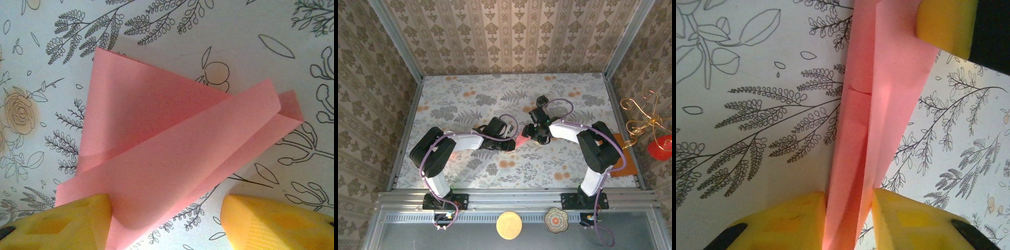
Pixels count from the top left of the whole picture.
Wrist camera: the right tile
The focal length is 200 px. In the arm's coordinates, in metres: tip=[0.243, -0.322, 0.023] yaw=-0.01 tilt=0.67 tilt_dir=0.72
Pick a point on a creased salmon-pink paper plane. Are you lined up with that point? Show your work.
Creased salmon-pink paper plane: pixel (884, 93)
Spot straight below the gripper: (845, 197)
Error right in the picture ≈ 0.021 m
Error up in the picture ≈ 0.050 m
Picture right, in the arm's axes = (cos(yaw), sin(yaw)) = (cos(-0.01), sin(-0.01)) = (1.000, -0.010)
Picture up, in the arm's axes = (-sin(yaw), cos(yaw)) = (0.010, 1.000)
Move = error right × picture right + error up × picture up = 0.021 × (1.000, -0.010) + 0.050 × (0.010, 1.000) = (0.022, 0.050) m
Goal = tip + move = (0.243, -0.322) + (0.022, 0.050) = (0.265, -0.272) m
Distance to move = √(0.022² + 0.050²) = 0.055 m
Lined up (within 0.02 m)? 0.055 ≥ 0.02, so no
